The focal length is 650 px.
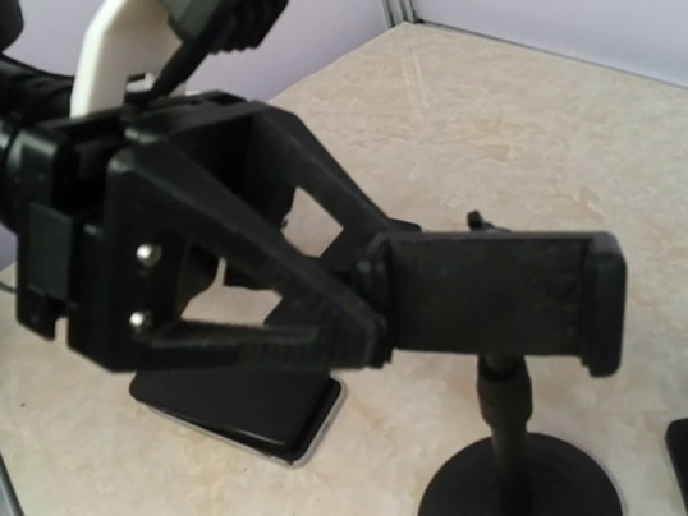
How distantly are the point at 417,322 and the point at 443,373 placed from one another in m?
0.261

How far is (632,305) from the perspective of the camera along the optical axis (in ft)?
1.430

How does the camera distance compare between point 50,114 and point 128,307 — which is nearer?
point 128,307

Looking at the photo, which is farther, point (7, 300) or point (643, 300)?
point (7, 300)

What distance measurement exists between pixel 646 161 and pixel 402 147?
0.782ft

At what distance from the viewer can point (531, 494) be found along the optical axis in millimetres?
338

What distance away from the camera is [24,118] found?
200 mm

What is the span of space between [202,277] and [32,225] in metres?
0.071

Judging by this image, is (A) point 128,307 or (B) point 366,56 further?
(B) point 366,56

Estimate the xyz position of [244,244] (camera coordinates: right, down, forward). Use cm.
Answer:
(-2.4, -0.3, 16.0)

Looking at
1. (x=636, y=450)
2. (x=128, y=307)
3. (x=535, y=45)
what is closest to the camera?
(x=128, y=307)

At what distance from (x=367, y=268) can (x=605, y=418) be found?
0.271 meters

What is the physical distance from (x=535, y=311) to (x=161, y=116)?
12.4 centimetres

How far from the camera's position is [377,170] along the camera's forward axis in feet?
2.090

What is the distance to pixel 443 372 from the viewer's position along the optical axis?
43.7 cm

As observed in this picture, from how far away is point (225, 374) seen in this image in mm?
466

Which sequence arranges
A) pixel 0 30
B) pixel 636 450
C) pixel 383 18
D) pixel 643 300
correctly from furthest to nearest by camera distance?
1. pixel 383 18
2. pixel 643 300
3. pixel 636 450
4. pixel 0 30

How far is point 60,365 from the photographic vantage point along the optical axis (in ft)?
1.772

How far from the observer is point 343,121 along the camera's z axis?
0.727 meters

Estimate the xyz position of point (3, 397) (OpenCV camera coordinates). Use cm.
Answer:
(-30.1, 12.5, 52.8)

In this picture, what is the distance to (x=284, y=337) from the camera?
17.2 centimetres

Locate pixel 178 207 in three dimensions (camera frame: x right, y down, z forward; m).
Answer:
(-0.041, -0.012, 0.158)
